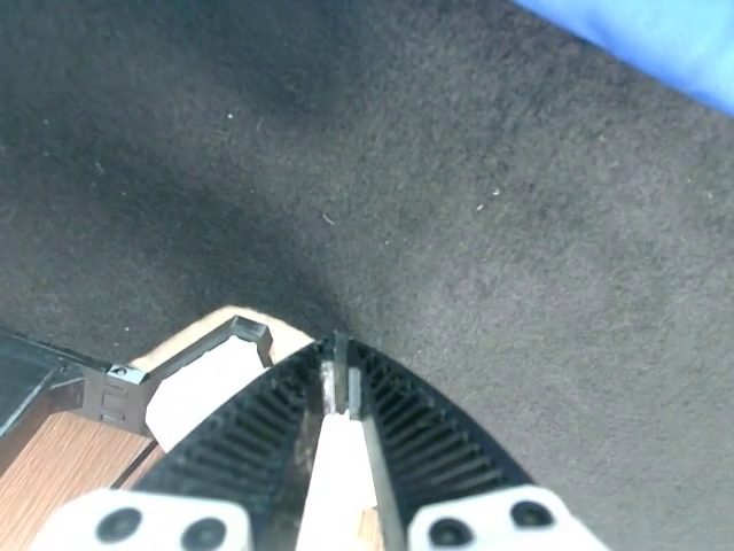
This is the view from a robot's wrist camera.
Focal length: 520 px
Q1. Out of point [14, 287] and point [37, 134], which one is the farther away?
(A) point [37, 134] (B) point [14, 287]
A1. B

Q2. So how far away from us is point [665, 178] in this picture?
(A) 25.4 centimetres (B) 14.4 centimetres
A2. B

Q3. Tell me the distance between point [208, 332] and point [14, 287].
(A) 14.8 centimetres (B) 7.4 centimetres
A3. B

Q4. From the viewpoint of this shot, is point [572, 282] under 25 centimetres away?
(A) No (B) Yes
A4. B

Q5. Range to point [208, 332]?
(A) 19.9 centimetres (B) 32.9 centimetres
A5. A

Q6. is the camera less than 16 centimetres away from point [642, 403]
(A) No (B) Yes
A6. A

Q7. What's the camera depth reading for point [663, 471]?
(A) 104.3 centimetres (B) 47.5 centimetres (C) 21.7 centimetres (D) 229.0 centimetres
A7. C

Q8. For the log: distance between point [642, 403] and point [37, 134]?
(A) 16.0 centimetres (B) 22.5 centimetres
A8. B

